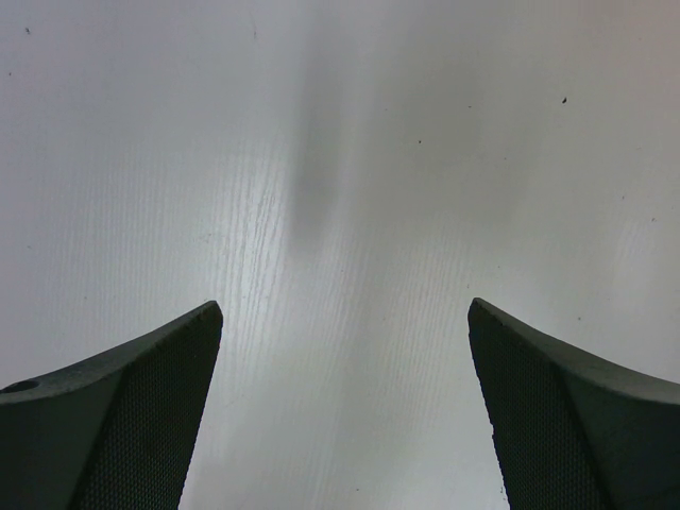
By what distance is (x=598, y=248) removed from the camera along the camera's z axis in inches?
11.70

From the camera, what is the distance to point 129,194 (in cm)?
27.5

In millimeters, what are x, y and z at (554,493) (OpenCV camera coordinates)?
(44, 50, 87)

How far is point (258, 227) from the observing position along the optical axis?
28.4 centimetres

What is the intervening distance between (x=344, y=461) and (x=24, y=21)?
1.211 feet

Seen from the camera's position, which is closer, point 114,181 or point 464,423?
point 114,181

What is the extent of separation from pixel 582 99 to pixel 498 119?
0.190ft

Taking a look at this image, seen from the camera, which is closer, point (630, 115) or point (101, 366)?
point (101, 366)

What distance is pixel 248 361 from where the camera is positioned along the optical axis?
305 millimetres

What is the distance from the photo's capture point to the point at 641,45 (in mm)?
269

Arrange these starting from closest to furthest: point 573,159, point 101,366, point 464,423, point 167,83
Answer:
1. point 101,366
2. point 167,83
3. point 573,159
4. point 464,423

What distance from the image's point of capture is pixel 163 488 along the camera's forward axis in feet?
0.335

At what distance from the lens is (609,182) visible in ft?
0.943

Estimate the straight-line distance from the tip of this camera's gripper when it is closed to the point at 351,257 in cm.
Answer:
14.3

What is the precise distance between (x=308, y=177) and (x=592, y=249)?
8.21 inches

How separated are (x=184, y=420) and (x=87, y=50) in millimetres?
252

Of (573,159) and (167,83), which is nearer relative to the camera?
(167,83)

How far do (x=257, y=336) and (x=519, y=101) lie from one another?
0.241 m

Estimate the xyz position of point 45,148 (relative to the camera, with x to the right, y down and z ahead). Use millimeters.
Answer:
(-195, -70, 267)

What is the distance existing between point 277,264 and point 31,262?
0.552ft

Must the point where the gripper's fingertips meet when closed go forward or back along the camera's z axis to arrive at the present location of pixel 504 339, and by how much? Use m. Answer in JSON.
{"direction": "back", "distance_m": 0.037}

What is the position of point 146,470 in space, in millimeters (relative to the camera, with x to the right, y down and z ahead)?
(-46, 49, 94)

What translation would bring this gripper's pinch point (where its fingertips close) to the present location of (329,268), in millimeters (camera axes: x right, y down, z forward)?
(-10, -11, 143)

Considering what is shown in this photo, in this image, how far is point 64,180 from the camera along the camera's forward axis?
0.890ft

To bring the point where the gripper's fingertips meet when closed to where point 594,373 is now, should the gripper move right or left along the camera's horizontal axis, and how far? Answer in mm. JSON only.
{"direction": "right", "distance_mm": 51}

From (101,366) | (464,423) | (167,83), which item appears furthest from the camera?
(464,423)

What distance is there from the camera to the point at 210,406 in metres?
0.312
